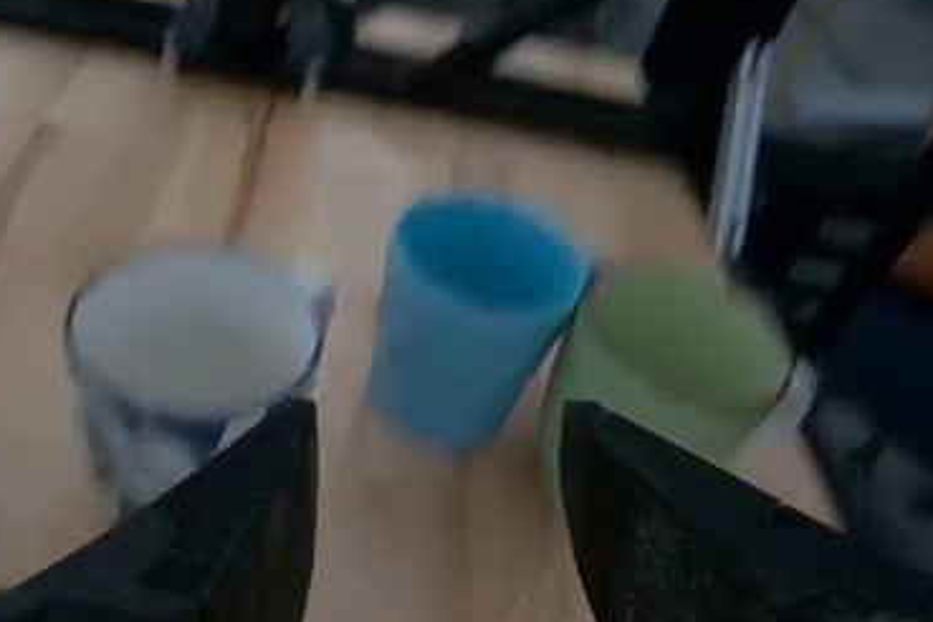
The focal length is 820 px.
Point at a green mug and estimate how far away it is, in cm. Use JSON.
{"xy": [671, 355], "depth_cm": 37.4}
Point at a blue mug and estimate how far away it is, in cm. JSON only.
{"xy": [486, 271], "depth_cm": 41.2}
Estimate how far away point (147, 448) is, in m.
0.261
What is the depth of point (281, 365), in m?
0.278
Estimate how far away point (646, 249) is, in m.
0.575
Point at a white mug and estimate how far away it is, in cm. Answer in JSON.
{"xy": [195, 335], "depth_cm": 28.4}
